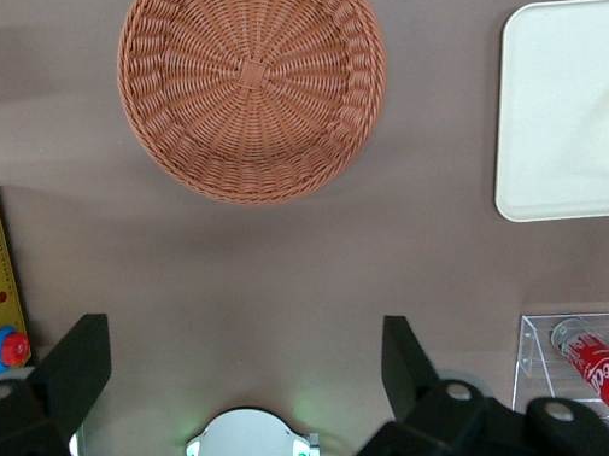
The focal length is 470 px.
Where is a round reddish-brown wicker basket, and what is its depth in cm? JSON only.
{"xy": [252, 58], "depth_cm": 53.9}
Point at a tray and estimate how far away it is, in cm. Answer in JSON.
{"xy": [572, 52], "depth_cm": 54.4}
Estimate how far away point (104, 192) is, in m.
0.608
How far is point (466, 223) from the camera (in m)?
0.608
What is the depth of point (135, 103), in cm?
52.6
